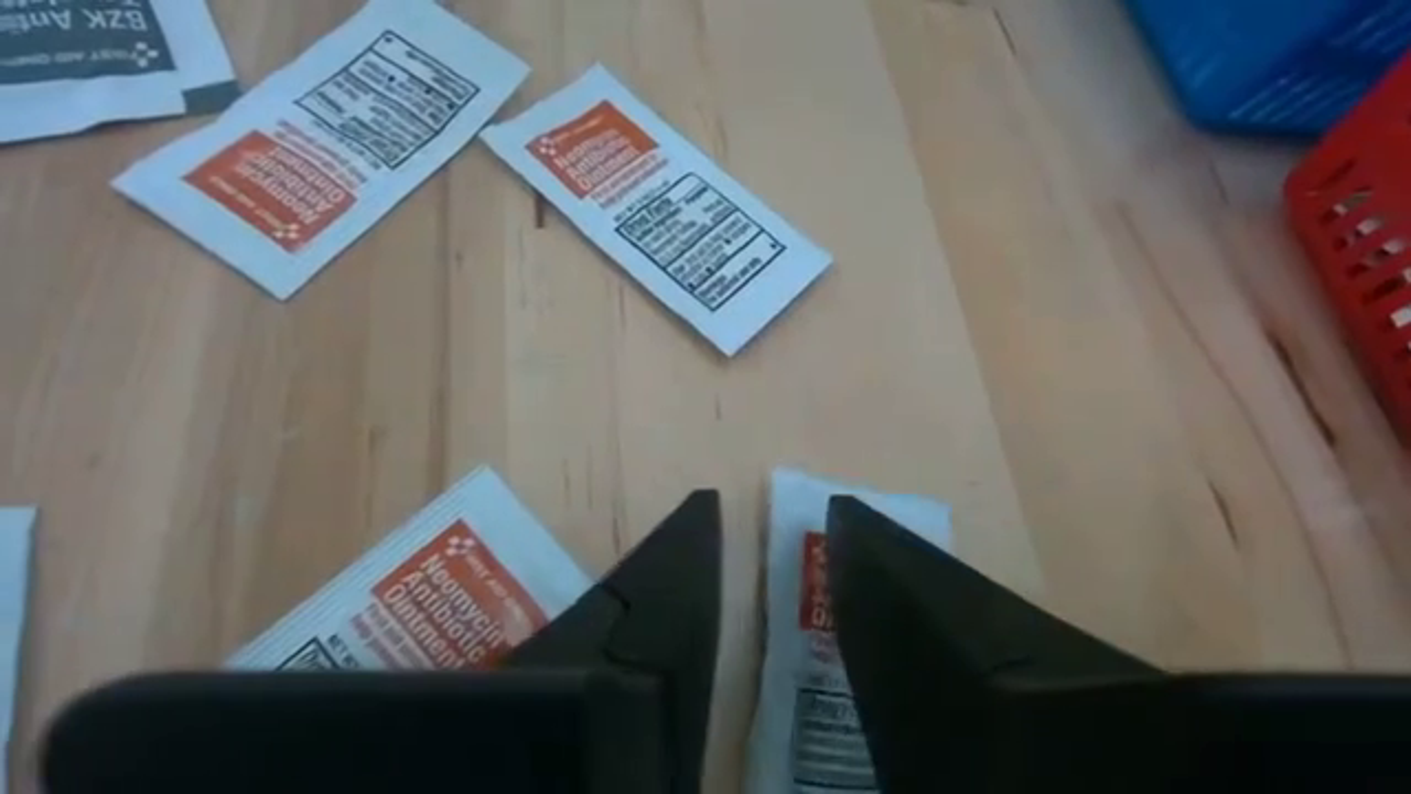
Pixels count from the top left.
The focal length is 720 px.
<question>To drag the blue bin at 1275,62 across to the white packet at 693,234, does it go up or down in the image?</question>
<answer>down</answer>
<question>Seen in the photo, is the white packet at 693,234 positioned left or right of the blue bin at 1275,62?</question>
<answer>left</answer>
